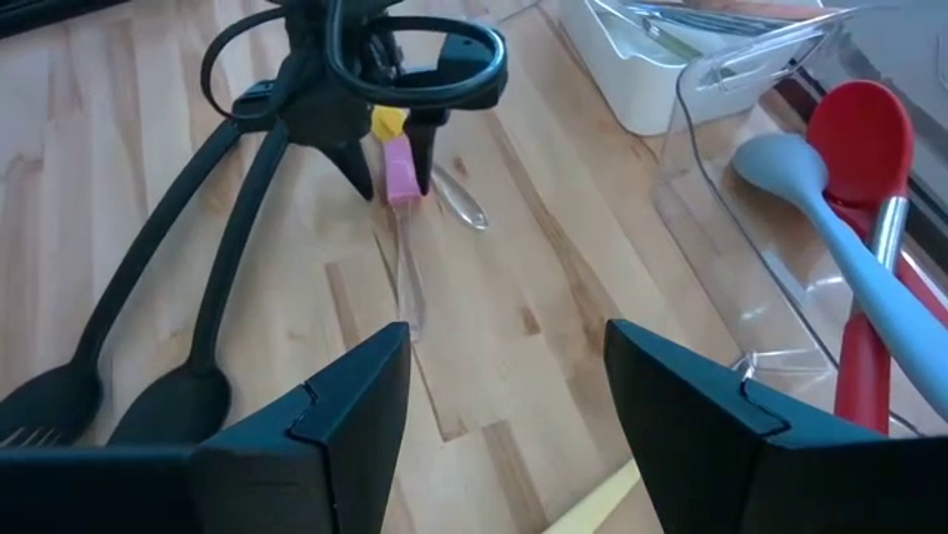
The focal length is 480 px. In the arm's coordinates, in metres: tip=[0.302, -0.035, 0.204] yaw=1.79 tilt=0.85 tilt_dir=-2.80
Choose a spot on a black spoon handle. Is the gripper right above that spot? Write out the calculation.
Black spoon handle: at (202, 362)
Going straight down, the gripper lands at: (532, 451)
Error right in the image: about -0.223 m
Error up in the image: about 0.056 m
Image right, in the arm's axes = (cos(yaw), sin(yaw)) = (cos(1.79), sin(1.79)) = (-0.217, 0.976)
Image up, in the arm's axes = (-sin(yaw), cos(yaw)) = (-0.976, -0.217)
Move = error right * image right + error up * image up = -0.223 * (-0.217, 0.976) + 0.056 * (-0.976, -0.217) = (-0.006, -0.230) m
Goal = tip + move = (0.302, -0.035) + (-0.006, -0.230) = (0.296, -0.265) m
Length of the move = sqrt((-0.006)^2 + (-0.230)^2) = 0.230 m
Lined up (within 0.02 m)? 0.230 >= 0.02, so no
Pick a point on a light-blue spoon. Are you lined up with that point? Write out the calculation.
Light-blue spoon: at (778, 162)
Going straight down, the gripper lands at: (532, 451)
Error right in the image: about 0.175 m
Error up in the image: about 0.177 m
Image right, in the arm's axes = (cos(yaw), sin(yaw)) = (cos(1.79), sin(1.79)) = (-0.217, 0.976)
Image up, in the arm's axes = (-sin(yaw), cos(yaw)) = (-0.976, -0.217)
Move = error right * image right + error up * image up = 0.175 * (-0.217, 0.976) + 0.177 * (-0.976, -0.217) = (-0.211, 0.132) m
Goal = tip + move = (0.302, -0.035) + (-0.211, 0.132) = (0.091, 0.097) m
Length of the move = sqrt((-0.211)^2 + 0.132^2) = 0.249 m
Lined up (within 0.02 m)? 0.249 >= 0.02, so no
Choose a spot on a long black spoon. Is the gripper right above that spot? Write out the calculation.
Long black spoon: at (175, 416)
Going straight down, the gripper lands at: (532, 451)
Error right in the image: about -0.225 m
Error up in the image: about 0.018 m
Image right, in the arm's axes = (cos(yaw), sin(yaw)) = (cos(1.79), sin(1.79)) = (-0.217, 0.976)
Image up, in the arm's axes = (-sin(yaw), cos(yaw)) = (-0.976, -0.217)
Move = error right * image right + error up * image up = -0.225 * (-0.217, 0.976) + 0.018 * (-0.976, -0.217) = (0.031, -0.224) m
Goal = tip + move = (0.302, -0.035) + (0.031, -0.224) = (0.333, -0.259) m
Length of the move = sqrt(0.031^2 + (-0.224)^2) = 0.226 m
Lined up (within 0.02 m)? 0.226 >= 0.02, so no
